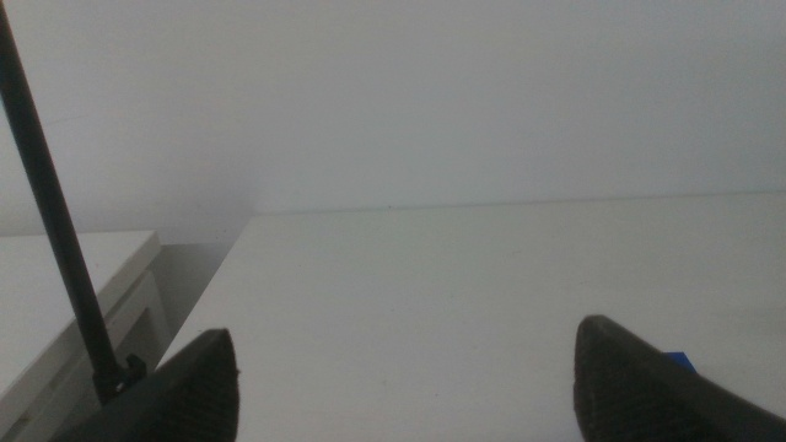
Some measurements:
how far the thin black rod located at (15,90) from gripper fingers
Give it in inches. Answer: 15.4 inches
